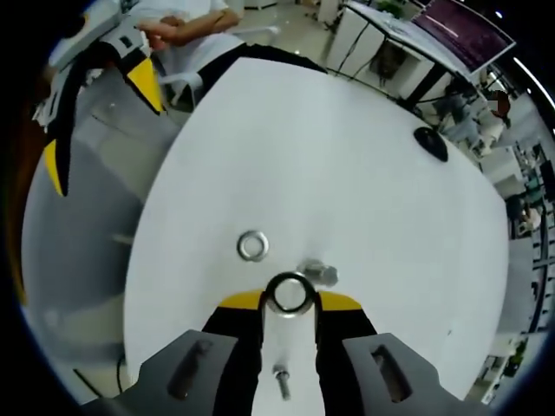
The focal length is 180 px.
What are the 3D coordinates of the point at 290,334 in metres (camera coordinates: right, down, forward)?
(0.006, 0.152, 0.185)

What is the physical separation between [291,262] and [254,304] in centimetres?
12.4

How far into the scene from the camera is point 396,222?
23.9cm

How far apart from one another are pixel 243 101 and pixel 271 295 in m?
0.285

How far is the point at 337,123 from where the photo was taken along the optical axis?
0.271 m

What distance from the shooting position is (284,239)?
0.702 ft

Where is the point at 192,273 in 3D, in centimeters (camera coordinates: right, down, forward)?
(-11.0, 7.6, 18.9)

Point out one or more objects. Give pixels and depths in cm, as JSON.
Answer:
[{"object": "held washer", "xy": [288, 293], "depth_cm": 19.8}]

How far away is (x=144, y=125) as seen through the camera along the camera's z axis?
184 mm

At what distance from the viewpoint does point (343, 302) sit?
8.8 centimetres

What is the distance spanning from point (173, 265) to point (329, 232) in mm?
199

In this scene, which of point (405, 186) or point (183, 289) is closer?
point (183, 289)

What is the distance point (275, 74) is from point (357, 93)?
17.4cm

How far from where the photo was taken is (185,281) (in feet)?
0.609

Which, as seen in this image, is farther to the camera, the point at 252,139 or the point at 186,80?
the point at 186,80

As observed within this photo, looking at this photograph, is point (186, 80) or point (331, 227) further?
point (186, 80)

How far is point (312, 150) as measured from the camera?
25.0 cm

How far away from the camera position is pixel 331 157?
9.88 inches
